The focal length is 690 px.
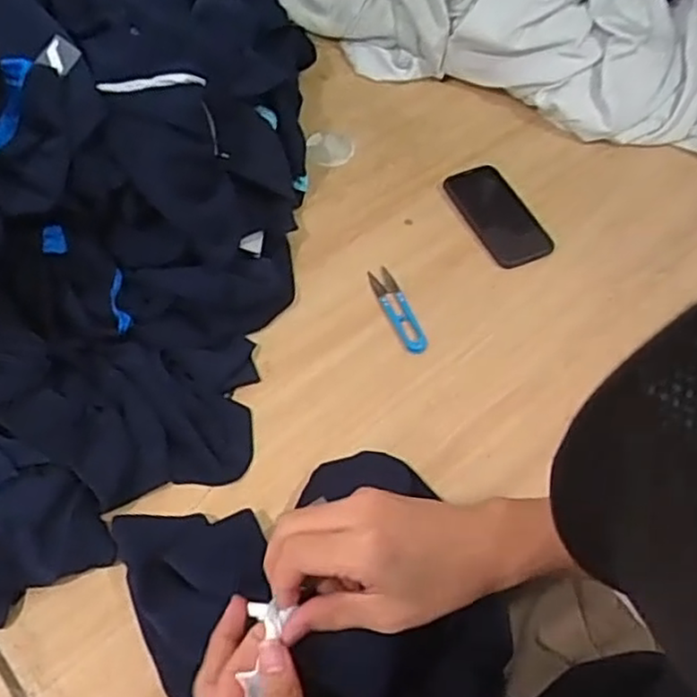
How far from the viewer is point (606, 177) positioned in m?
0.907

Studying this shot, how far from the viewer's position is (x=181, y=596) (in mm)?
562

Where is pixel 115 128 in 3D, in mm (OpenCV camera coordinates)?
(-210, -198, 624)

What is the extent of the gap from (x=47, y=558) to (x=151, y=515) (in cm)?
9.0

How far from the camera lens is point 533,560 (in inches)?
17.02

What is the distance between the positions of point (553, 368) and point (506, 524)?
0.329 meters

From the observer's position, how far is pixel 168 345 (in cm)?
69.0

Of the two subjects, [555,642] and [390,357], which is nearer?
[555,642]

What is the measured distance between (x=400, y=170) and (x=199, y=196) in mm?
305

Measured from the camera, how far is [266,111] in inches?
30.77

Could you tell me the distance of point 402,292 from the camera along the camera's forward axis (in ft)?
2.584

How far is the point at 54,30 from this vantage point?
24.11 inches

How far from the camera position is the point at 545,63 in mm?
907

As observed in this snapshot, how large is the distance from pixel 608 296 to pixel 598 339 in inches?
2.72

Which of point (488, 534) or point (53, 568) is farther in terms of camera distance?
point (53, 568)

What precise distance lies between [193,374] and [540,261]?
0.428 meters

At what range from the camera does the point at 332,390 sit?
28.17 inches

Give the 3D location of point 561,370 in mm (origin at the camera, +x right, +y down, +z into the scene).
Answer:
(226, 23, 735)

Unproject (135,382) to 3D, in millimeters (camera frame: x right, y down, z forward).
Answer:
(-205, 32, 667)

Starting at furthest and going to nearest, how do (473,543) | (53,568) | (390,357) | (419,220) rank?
(419,220), (390,357), (53,568), (473,543)

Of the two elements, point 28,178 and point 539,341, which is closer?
point 28,178

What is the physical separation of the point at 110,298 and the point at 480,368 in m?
0.382

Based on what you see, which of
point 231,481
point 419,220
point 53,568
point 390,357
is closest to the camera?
point 53,568
